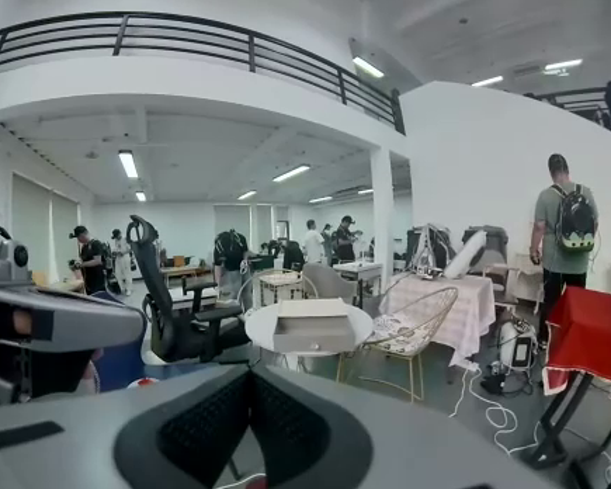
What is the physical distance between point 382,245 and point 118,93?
382.7cm

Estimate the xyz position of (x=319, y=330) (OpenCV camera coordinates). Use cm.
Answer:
(5.5, 29.0, 69.1)

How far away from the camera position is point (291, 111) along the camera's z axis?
2.27 metres

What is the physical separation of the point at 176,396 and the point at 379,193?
375.8cm

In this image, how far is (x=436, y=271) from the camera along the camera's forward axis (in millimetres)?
1502

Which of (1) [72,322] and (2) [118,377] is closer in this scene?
(1) [72,322]

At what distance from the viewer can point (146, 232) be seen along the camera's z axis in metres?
0.84

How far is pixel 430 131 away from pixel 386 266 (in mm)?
2508

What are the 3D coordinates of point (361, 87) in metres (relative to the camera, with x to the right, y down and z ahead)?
(1.093, -2.744, 3.399)

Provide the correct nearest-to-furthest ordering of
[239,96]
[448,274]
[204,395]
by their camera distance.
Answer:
1. [204,395]
2. [448,274]
3. [239,96]

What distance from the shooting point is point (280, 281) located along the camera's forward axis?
7.707 feet

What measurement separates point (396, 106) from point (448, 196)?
2.12 meters

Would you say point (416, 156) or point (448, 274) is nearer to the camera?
point (448, 274)

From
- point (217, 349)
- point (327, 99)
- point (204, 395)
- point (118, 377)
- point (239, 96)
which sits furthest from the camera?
point (327, 99)

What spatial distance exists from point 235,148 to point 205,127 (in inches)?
35.18

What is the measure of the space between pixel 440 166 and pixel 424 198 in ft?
2.00

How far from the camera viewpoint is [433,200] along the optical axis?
3.56 m

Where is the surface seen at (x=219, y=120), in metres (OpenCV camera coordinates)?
(-1.076, -1.712, 2.510)

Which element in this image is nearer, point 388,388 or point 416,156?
point 388,388

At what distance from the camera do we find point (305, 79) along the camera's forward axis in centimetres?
264.8

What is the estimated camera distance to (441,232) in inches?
68.22

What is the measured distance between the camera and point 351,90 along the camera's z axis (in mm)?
3216

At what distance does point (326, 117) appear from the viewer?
2.59 metres
